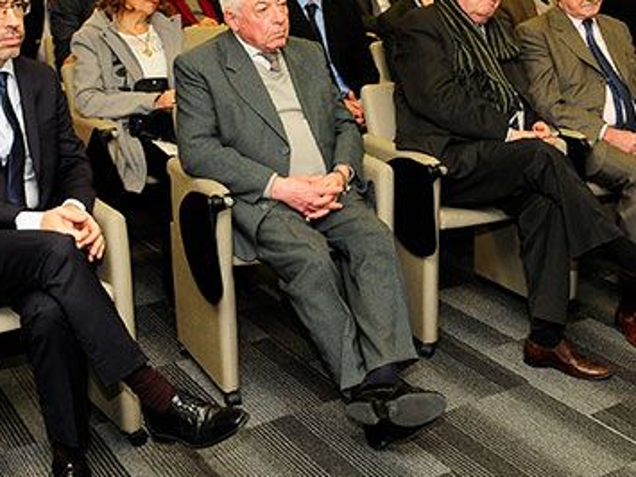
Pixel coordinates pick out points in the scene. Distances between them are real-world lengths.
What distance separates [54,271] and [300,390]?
1050 mm

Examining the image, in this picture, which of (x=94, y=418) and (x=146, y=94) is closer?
(x=94, y=418)

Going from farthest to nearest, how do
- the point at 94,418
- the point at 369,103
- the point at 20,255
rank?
the point at 369,103 → the point at 94,418 → the point at 20,255

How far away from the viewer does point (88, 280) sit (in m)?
2.76

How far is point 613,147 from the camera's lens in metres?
3.87

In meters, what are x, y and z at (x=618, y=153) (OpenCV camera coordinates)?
(1.19, -0.33, 3.83)

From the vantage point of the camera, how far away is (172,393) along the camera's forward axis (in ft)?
9.77

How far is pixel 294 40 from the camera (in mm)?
3536

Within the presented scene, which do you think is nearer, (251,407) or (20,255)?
(20,255)

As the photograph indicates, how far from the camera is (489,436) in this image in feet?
10.1

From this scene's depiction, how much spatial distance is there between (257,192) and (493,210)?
38.0 inches

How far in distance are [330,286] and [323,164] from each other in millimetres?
530

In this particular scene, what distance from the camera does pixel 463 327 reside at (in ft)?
12.8

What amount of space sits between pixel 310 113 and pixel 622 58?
1.50 metres

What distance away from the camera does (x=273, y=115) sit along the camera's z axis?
3.33 metres

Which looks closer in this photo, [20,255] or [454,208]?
[20,255]

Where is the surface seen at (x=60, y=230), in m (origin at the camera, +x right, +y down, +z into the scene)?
(-0.69, -0.03, 2.81)

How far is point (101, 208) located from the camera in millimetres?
3004

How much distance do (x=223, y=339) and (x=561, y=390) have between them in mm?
1146

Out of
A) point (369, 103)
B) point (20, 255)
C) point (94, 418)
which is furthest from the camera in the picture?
point (369, 103)

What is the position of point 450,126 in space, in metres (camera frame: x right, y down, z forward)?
(0.49, -0.41, 3.65)

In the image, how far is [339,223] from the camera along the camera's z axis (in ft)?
10.7

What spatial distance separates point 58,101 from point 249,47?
0.68m
